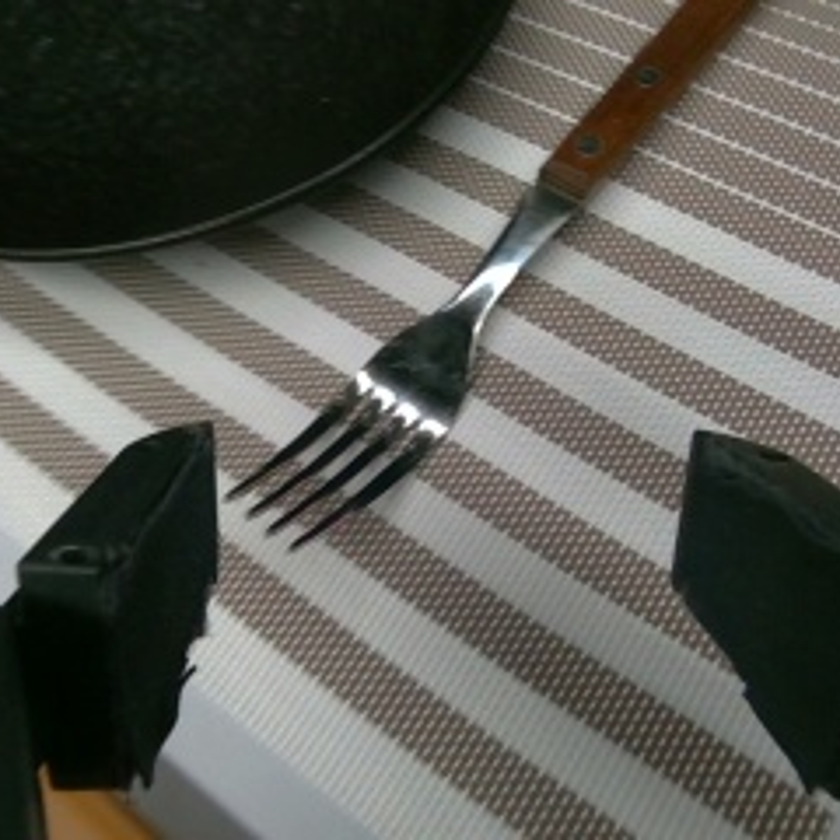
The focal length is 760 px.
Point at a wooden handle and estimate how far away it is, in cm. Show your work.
Location: (659, 71)
Endpoints: (623, 70), (665, 107)
Apparent size = √((665 − 623)² + (107 − 70)²) = 56 px
Physical size ≈ 1.4 cm
Distance = focal length × physical size ÷ apparent size = 760 × 1.4 ÷ 56 = 19.0 cm
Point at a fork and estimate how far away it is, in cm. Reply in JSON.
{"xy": [393, 411], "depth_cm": 17.1}
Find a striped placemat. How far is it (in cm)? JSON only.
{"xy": [799, 288], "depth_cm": 17.3}
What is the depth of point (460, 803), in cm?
14.0
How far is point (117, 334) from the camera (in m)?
0.19
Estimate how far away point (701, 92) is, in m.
0.20
